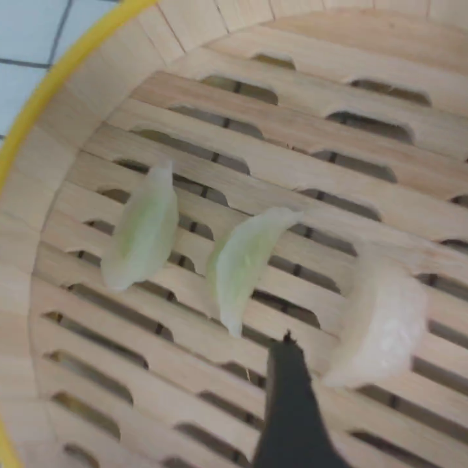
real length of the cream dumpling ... 4.3 centimeters
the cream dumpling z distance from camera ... 20.0 centimeters
